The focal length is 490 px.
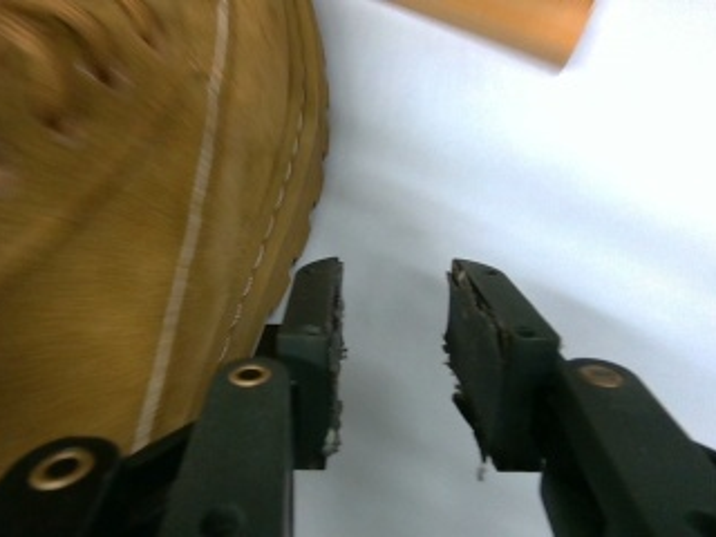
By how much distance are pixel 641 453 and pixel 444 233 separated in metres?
0.113

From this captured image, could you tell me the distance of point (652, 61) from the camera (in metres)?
0.177

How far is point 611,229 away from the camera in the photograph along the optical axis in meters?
0.162

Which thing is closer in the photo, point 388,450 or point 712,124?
point 388,450

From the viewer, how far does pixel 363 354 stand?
15.6 centimetres

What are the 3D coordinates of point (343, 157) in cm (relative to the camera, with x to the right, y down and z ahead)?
(-0.5, -3.9, 17.3)

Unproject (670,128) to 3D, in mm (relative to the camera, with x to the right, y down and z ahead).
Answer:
(109, -49, 170)

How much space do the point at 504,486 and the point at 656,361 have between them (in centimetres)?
6.1

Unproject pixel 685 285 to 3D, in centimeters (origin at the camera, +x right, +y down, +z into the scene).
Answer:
(10.5, 0.5, 15.7)

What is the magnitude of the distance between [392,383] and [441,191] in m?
0.067

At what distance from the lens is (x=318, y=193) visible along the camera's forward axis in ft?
0.551

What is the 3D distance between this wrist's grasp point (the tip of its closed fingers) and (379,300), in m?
0.048

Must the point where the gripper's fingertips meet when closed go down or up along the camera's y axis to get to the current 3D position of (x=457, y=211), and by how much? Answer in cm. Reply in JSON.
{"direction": "up", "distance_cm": 2.6}

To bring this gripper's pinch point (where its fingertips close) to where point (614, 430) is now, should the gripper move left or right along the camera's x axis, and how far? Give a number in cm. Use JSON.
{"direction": "right", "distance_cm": 2.4}

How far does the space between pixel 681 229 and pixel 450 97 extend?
90 millimetres

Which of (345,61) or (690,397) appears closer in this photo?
(690,397)

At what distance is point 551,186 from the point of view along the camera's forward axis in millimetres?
167

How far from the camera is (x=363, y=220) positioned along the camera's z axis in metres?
0.167

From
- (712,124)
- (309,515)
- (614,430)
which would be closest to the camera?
(614,430)

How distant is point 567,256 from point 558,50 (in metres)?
0.074

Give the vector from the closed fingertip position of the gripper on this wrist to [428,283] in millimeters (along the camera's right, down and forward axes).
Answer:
(16, -2, 48)

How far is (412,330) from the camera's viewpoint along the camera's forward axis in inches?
6.20

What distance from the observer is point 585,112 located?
173mm

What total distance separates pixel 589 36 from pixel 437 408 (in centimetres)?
14.6

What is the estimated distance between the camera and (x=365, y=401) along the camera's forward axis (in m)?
0.153

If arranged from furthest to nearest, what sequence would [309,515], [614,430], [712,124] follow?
[712,124] → [309,515] → [614,430]

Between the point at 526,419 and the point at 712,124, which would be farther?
the point at 712,124
